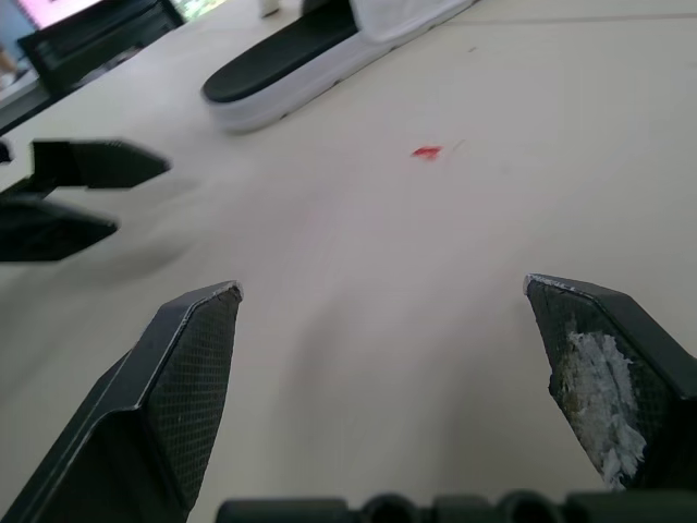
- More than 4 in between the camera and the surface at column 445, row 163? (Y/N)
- Y
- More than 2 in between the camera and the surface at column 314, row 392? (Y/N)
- Y
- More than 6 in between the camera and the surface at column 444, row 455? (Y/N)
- N
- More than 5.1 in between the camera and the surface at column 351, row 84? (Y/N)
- Y
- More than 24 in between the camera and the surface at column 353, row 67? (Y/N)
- N
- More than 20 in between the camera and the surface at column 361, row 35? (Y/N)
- N
